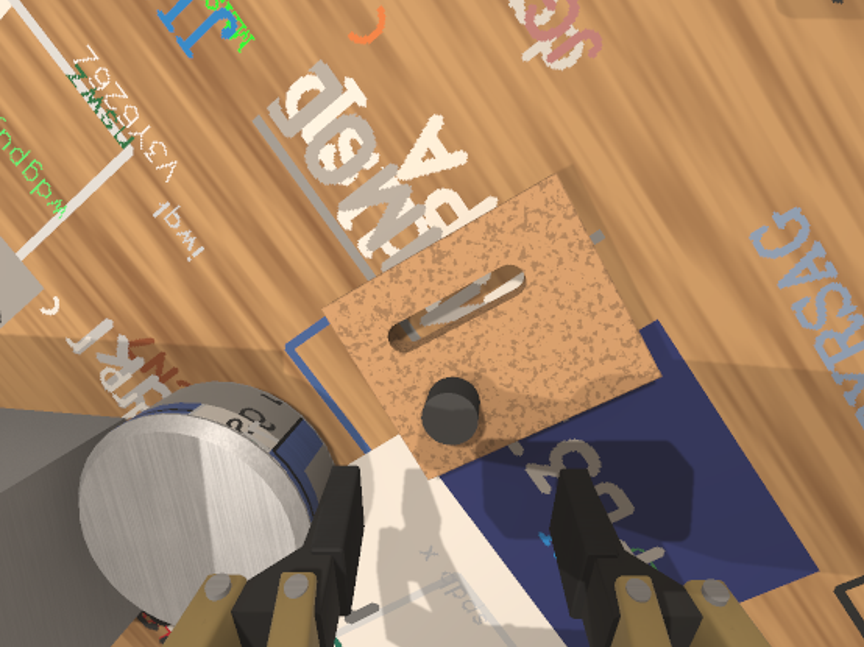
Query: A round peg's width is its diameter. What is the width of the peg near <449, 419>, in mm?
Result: 18
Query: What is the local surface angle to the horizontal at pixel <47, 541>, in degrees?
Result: 90
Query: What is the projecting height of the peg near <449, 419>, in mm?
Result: 13
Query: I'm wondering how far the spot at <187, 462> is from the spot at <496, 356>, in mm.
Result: 103
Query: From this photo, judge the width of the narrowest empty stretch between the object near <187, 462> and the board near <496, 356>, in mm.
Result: 31
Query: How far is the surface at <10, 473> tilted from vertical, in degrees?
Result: 0
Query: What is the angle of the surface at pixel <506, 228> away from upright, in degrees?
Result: 90
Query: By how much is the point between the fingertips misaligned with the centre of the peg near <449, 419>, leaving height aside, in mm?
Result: 13
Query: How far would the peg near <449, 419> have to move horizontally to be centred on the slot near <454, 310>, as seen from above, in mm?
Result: 31
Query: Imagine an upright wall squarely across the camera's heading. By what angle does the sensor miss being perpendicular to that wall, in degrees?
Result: 18
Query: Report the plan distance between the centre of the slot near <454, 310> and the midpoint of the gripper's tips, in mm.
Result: 43
